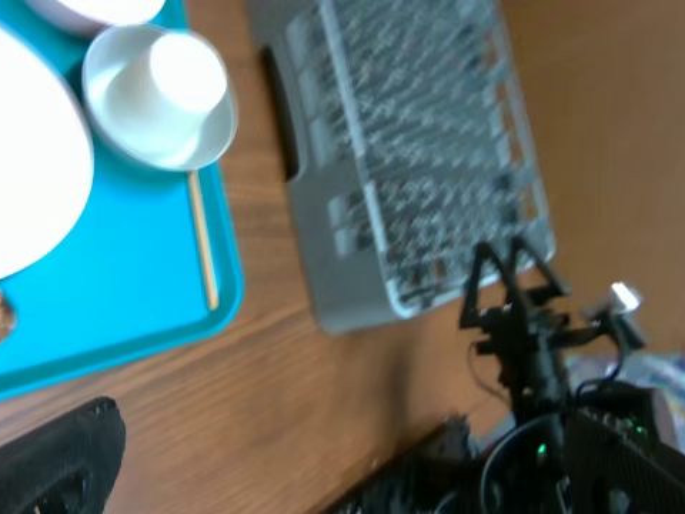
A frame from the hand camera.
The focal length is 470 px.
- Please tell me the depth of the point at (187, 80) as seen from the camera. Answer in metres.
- About 0.322 m.
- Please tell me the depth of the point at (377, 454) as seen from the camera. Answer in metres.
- About 0.529 m.
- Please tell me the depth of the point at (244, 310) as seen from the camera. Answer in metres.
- About 0.434 m.
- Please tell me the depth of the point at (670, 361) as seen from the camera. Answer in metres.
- About 0.867 m.
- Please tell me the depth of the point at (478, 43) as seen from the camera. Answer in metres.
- About 0.756 m.
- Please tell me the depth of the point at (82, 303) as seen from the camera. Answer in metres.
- About 0.333 m.
